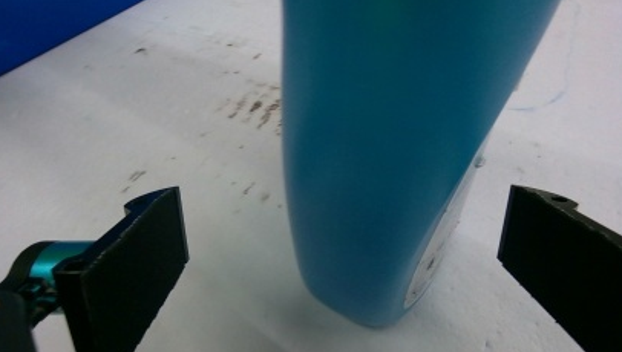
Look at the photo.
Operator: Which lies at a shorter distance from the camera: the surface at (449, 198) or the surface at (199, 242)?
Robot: the surface at (449, 198)
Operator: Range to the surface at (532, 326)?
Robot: 4.7 in
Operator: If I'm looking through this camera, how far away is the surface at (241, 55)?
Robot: 10.0 in
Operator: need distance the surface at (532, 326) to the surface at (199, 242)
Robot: 5.4 in
